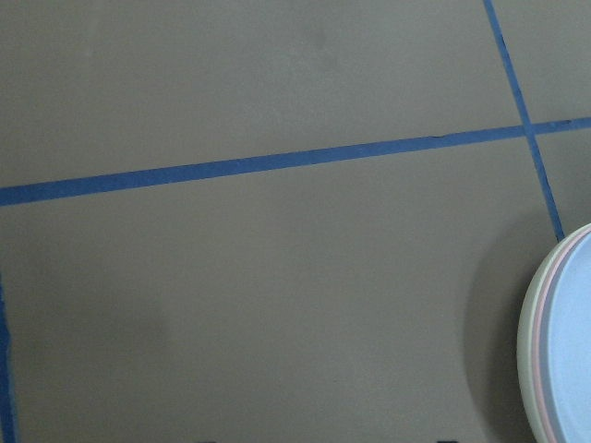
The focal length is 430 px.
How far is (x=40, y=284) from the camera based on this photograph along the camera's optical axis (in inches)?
8.98

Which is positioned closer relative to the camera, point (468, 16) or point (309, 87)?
point (309, 87)

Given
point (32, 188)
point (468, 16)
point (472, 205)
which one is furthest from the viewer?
point (468, 16)

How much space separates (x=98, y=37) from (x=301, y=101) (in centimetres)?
13.3

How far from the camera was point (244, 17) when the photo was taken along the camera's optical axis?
29.7cm

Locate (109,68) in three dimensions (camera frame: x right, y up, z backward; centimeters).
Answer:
(-11.3, 9.4, -26.0)

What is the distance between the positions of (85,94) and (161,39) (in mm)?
60

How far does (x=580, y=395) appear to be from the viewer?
1.021 ft

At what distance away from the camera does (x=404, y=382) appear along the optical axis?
0.286 metres

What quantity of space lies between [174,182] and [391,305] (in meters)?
0.164

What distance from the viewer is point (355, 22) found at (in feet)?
1.075

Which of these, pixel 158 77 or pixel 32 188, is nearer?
pixel 32 188

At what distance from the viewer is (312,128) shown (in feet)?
0.978

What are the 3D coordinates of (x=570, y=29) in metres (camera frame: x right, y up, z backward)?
(0.264, 0.187, -0.410)

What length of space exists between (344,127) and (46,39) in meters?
0.194

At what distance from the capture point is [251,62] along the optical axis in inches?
11.52

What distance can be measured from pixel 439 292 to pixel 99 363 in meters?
0.223

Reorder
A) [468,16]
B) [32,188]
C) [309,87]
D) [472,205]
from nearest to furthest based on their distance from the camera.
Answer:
[32,188] < [309,87] < [472,205] < [468,16]

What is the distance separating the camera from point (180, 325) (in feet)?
0.811

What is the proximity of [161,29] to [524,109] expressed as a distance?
300 millimetres

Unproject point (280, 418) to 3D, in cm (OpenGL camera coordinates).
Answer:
(-0.9, -11.6, -25.6)

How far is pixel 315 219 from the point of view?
28.6 cm
